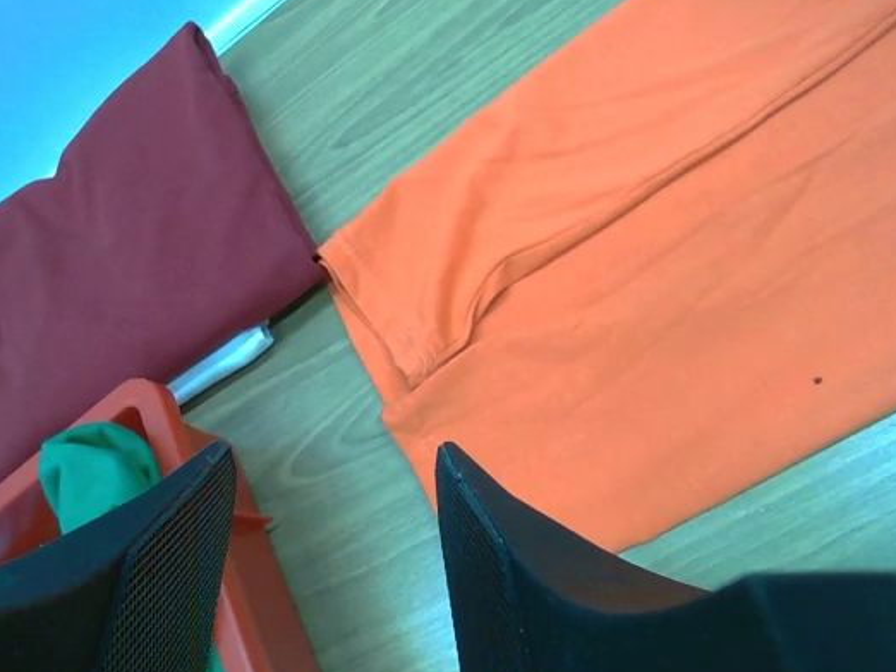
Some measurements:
Say how far the tool tip is from the orange cloth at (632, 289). I need it in inches. Roughly is fine. Tell me briefly.
Answer:
The orange cloth is 8 in away.
